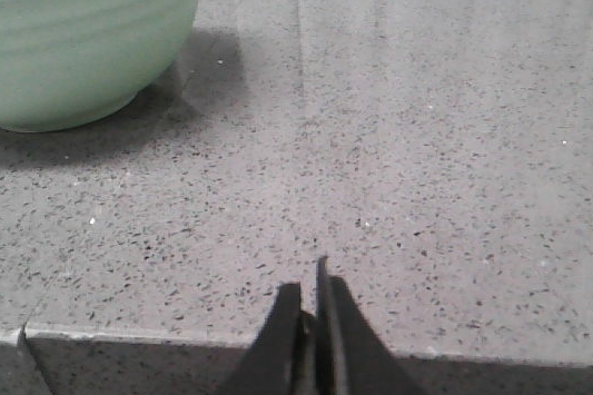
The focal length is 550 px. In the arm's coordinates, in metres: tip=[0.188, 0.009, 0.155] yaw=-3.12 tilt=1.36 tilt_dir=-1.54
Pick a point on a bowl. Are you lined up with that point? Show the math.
Bowl: at (63, 30)
Where the gripper would land if lowered vertically: below the picture
Offset right in the picture ≈ -0.102 m
Offset up in the picture ≈ 0.145 m
Picture right, in the arm's axes = (cos(yaw), sin(yaw)) = (cos(-3.12), sin(-3.12)) = (-1.000, -0.022)
Picture up, in the arm's axes = (-sin(yaw), cos(yaw)) = (0.022, -1.000)
Move = offset right × picture right + offset up × picture up = -0.102 × (-1.000, -0.022) + 0.145 × (0.022, -1.000) = (0.105, -0.143) m
New position = tip + move = (0.188, 0.009) + (0.105, -0.143) = (0.293, -0.134) m
Length of the move = √(0.105² + (-0.143)²) = 0.177 m
Lined up (within 0.02 m)? 0.177 ≥ 0.02, so no
